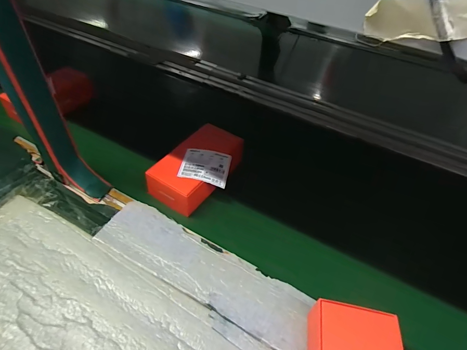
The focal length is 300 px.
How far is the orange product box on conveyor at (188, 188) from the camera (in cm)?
54.2
